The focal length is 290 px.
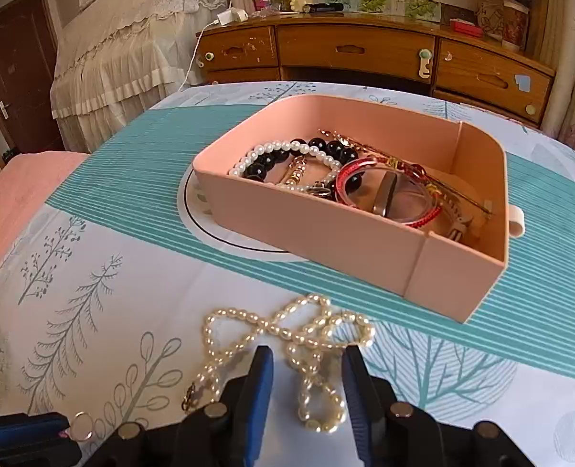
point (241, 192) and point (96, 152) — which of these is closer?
point (241, 192)

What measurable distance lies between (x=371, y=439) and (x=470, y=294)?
8.1cm

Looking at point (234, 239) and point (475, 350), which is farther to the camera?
point (234, 239)

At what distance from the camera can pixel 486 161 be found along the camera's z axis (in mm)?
163

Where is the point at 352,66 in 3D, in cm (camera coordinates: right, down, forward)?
(18.5, -51.7, 77.2)

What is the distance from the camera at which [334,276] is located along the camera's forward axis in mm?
155

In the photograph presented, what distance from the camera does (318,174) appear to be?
0.709 ft

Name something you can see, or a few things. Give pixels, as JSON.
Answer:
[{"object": "pearl necklace", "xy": [301, 355]}]

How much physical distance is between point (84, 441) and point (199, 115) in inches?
14.36

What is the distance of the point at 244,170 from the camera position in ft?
0.681

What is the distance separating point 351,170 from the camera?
6.59 inches

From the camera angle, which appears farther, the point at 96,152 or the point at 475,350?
the point at 96,152

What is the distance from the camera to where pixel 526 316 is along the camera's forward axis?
11.8 cm

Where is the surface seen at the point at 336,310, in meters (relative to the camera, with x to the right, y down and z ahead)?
(0.024, 0.038, 0.140)

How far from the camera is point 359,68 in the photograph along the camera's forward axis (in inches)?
30.15

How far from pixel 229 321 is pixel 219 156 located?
0.109m

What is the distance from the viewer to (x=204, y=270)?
0.558 feet

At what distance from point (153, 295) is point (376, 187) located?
162 millimetres
